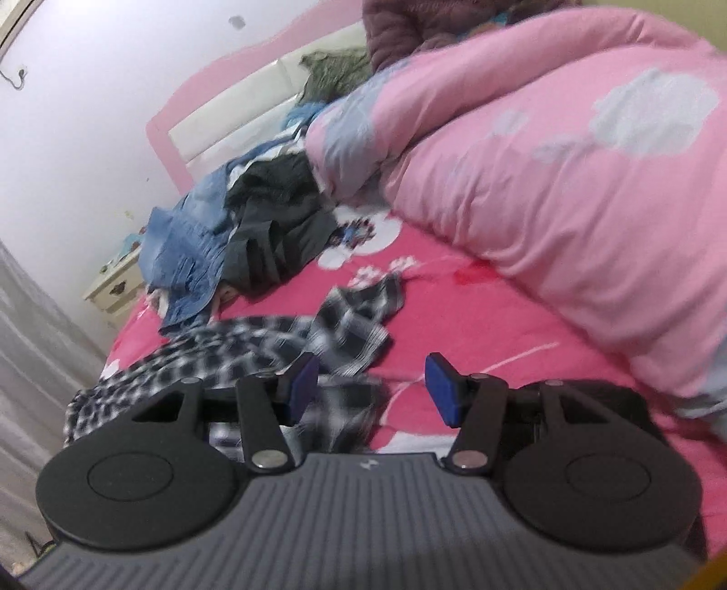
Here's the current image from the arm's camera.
Question: I'd like to know the distance between point (578,350) and point (478,141). I need it in inches.
Answer: Somewhere around 9 in.

Question: I'd like to know the distance between point (434,23) and point (509,80). I need it in inches.
Answer: Somewhere around 14 in.

Question: I'd like to know the distance between point (154,525) and point (386,140). I need it in inches.
Answer: Somewhere around 19 in.

Question: Point (386,140) is how far from the camera? I need it in inches.
Answer: Around 18 in.

Question: Tell me how far into the scene point (578,350) sits, measured from the camera. I need it in inches.
Answer: Close to 10 in.

Question: Which is farther from the spot the photo was taken from, point (478,141) or point (186,337)?
Answer: Point (186,337), it's more distant.

Question: From where the camera stands, is point (154,525) or point (509,80) closer?
Answer: Point (154,525) is closest.

Question: What's the range from the camera to point (434,23)? I need it in inches.
Answer: It's roughly 21 in from the lens.

